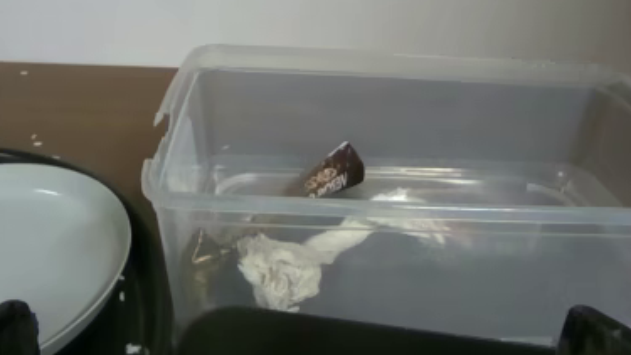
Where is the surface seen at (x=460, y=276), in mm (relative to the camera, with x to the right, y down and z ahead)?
(71, 49, 278)

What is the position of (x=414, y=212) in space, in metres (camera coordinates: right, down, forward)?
(0.044, 0.015, 0.249)

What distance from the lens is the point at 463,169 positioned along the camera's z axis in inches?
18.22

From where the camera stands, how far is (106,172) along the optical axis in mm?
435

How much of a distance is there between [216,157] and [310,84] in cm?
9.5

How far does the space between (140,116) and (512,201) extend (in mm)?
341

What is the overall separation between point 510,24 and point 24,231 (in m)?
0.524

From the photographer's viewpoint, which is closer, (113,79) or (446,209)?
(446,209)

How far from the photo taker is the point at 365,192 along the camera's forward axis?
43.3 cm

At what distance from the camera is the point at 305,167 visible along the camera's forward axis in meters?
0.449

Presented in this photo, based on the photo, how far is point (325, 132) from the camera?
0.431 meters

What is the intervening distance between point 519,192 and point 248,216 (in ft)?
0.935

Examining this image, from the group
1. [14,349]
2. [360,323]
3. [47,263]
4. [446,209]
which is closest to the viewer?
[14,349]

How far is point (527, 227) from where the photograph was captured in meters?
0.257

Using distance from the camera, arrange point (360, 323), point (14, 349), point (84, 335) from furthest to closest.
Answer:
point (84, 335), point (360, 323), point (14, 349)

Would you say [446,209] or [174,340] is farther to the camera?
[174,340]

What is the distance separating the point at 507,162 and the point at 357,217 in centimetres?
25.9

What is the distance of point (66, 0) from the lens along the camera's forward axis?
0.560 meters

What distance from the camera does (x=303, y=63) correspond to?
39.8 cm

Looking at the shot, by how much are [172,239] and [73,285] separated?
0.108m

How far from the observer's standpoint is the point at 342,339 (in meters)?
0.275

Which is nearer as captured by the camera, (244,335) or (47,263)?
(244,335)

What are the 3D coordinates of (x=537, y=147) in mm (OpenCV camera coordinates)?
(182, -26, 454)
